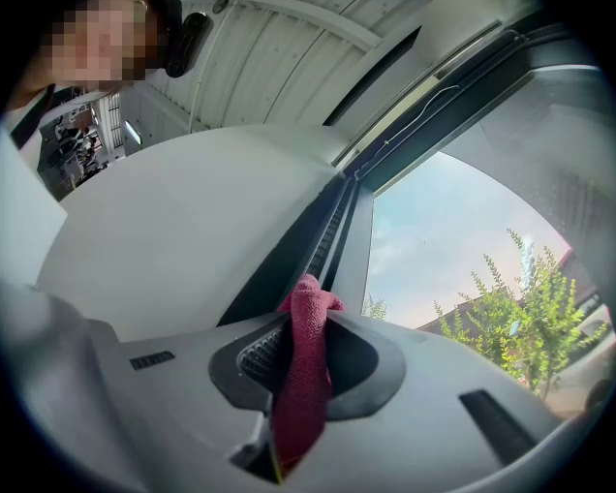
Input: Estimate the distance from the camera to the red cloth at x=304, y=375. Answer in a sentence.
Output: Its depth is about 8.2 cm.
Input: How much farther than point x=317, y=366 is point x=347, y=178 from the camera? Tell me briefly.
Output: 27.4 cm farther.
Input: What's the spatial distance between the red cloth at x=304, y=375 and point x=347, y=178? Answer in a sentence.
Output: That's roughly 40.0 cm.
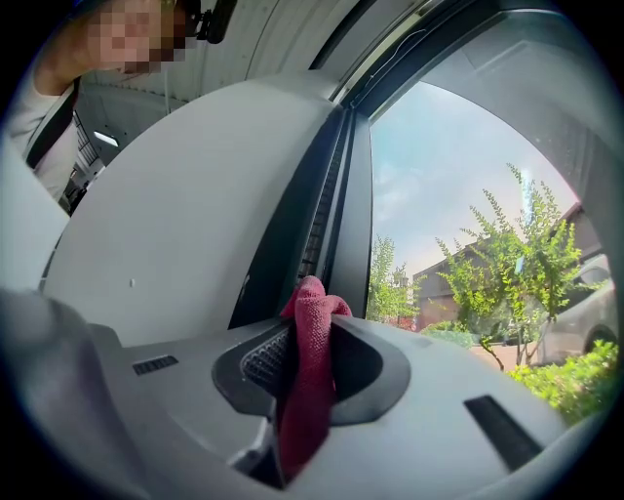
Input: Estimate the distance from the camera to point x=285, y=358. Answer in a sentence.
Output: Its depth is about 7.9 cm.
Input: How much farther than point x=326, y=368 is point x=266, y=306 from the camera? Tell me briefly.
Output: 5.3 cm farther.
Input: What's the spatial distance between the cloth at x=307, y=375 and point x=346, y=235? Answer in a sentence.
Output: That's roughly 13.7 cm.
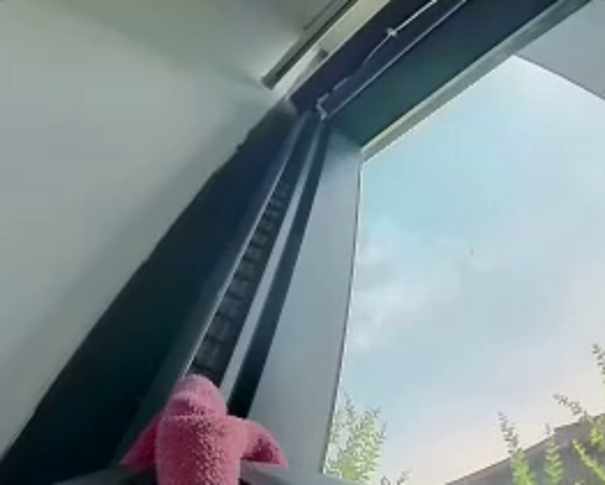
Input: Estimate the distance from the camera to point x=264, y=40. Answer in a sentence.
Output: Its depth is about 62.7 cm.
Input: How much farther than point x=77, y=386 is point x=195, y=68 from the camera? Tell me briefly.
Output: 24.5 cm farther.
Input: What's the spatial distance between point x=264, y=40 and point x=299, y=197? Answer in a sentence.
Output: That's roughly 50.2 cm.
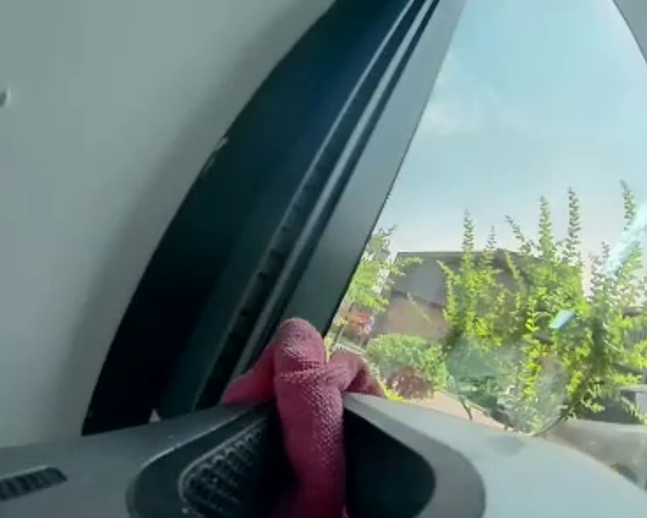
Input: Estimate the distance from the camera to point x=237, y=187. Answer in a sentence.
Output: Its depth is about 15.4 cm.
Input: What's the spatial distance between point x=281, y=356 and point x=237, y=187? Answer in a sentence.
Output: That's roughly 10.6 cm.
